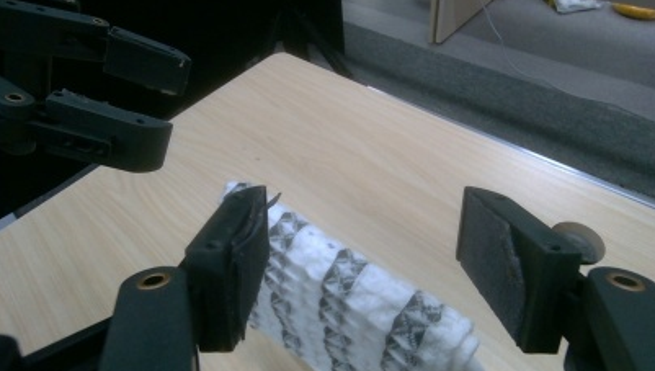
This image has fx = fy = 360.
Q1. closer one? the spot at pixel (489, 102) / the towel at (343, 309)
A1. That would be the towel at (343, 309).

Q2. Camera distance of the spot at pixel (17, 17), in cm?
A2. I'd say 15.7 centimeters.

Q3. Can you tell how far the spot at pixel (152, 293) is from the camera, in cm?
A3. That's 6.4 centimeters.

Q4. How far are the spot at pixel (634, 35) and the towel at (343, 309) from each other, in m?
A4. Estimated: 2.093 meters.

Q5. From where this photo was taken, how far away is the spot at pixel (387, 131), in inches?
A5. Approximately 19.0 inches.

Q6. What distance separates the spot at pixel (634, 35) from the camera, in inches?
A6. Close to 61.6 inches.

